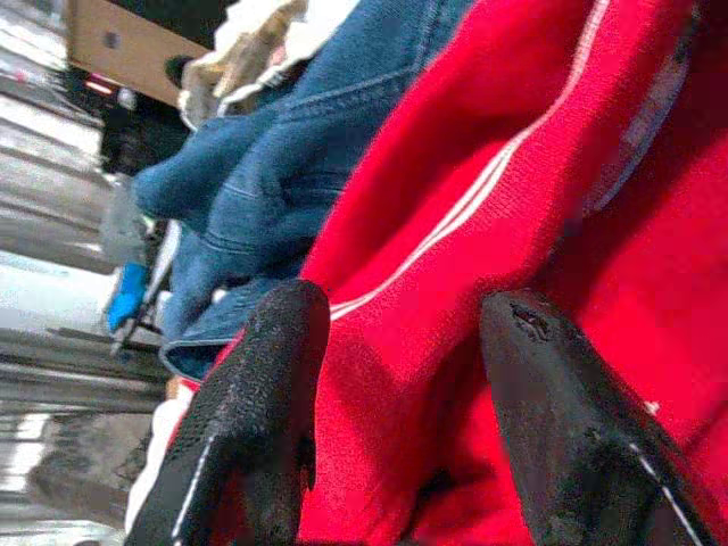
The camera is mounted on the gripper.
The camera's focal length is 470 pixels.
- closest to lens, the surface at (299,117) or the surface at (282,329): the surface at (282,329)
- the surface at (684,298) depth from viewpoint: 98mm
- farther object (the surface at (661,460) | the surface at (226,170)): the surface at (226,170)
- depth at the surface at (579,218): 106mm
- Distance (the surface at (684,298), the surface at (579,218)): 27mm
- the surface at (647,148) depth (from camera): 104mm
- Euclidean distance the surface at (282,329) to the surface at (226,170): 227mm
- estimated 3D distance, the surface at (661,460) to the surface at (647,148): 76mm
